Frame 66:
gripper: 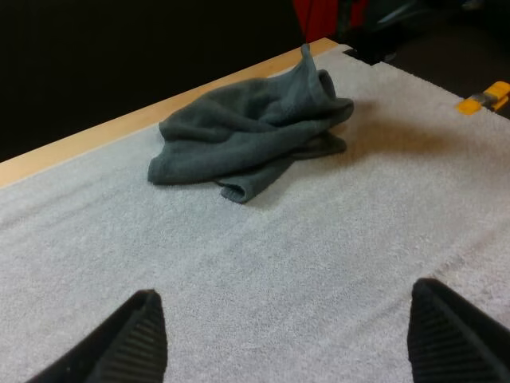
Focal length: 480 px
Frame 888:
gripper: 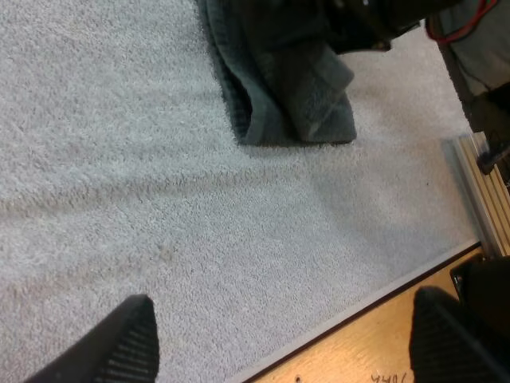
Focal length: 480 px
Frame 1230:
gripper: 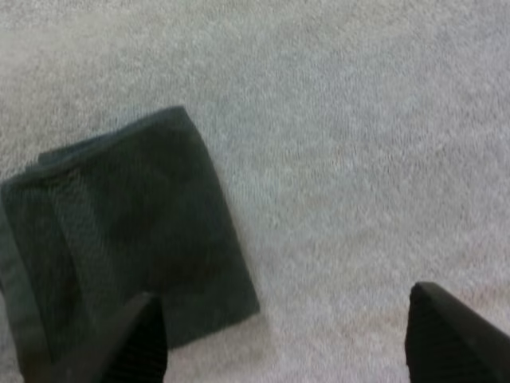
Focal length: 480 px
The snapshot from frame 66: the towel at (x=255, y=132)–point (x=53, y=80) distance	42.2cm
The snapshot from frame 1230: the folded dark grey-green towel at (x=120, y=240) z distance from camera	32.6cm
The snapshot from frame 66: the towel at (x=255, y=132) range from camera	66.0cm
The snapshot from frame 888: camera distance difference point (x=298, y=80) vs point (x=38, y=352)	12.6cm
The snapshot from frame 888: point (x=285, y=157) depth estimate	41.3cm
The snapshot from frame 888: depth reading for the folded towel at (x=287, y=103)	40.1cm
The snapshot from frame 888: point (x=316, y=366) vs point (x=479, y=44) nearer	point (x=316, y=366)
